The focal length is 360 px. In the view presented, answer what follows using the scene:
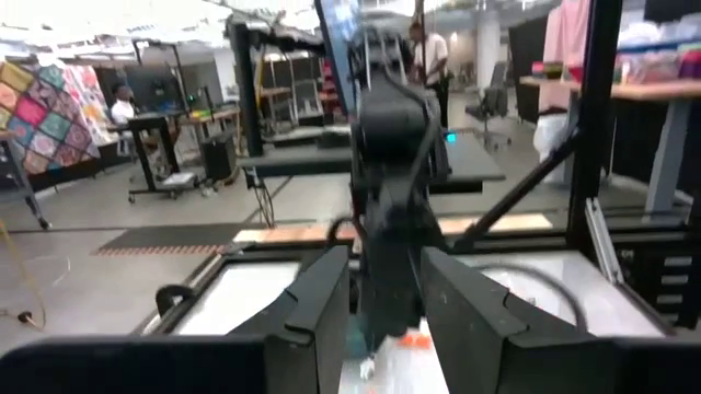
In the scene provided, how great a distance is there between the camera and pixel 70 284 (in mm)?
2495

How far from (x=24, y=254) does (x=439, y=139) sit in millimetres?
4026

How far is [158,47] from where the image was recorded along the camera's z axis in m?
4.821

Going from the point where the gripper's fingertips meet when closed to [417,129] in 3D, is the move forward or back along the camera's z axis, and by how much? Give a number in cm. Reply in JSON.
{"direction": "forward", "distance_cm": 19.7}

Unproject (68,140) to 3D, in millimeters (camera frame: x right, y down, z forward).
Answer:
(-4074, -853, 5011)

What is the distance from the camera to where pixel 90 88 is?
5.206m

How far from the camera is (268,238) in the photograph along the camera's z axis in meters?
0.854

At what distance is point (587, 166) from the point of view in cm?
62.4

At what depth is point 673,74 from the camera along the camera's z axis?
1864mm

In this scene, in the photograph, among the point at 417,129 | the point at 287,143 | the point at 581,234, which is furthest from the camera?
the point at 287,143

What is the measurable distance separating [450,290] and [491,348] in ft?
0.059

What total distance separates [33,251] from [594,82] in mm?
4138

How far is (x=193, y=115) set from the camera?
14.530ft

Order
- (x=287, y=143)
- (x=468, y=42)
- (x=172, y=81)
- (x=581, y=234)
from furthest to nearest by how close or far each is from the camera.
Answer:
(x=468, y=42), (x=172, y=81), (x=287, y=143), (x=581, y=234)

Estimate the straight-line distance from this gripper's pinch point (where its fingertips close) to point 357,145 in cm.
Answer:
22.0

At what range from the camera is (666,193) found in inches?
79.21

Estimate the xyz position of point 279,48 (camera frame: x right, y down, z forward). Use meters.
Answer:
(-0.237, -0.487, 1.134)

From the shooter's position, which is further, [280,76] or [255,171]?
[280,76]

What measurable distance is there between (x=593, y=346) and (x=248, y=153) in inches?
45.88

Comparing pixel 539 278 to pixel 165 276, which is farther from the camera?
pixel 165 276

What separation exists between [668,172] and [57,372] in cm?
264.5

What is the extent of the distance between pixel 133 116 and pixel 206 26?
1680 millimetres

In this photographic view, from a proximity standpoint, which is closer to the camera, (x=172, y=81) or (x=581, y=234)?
(x=581, y=234)

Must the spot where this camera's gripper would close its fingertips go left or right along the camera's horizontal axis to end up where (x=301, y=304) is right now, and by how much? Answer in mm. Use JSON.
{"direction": "left", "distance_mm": 20}

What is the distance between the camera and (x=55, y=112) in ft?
15.880

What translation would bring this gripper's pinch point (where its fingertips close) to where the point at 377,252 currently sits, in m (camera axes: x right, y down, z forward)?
(0.007, 0.020, 0.155)

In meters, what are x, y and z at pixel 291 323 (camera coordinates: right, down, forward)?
(-0.011, 0.021, 0.062)
